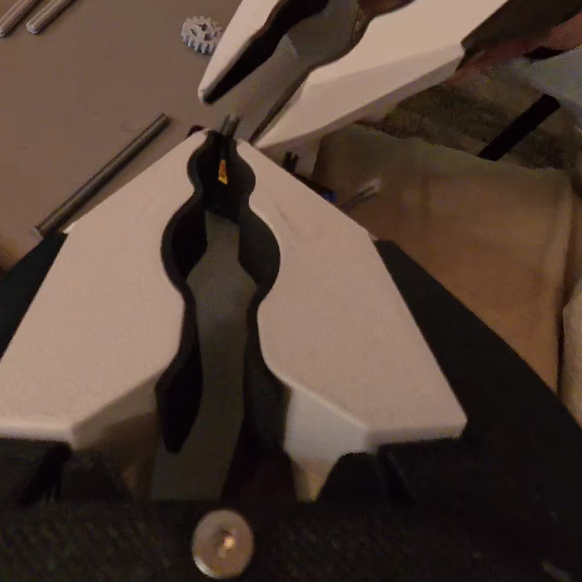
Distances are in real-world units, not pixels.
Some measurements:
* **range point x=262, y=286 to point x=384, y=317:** 3.1 centimetres.
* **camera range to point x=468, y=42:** 13.8 centimetres.
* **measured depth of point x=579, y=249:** 27.6 centimetres.
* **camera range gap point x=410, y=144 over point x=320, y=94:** 10.9 centimetres.
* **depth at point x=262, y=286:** 10.7 centimetres.
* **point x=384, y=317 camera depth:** 8.5 centimetres.
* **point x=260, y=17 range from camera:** 13.9 centimetres.
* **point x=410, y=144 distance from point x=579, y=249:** 10.1 centimetres.
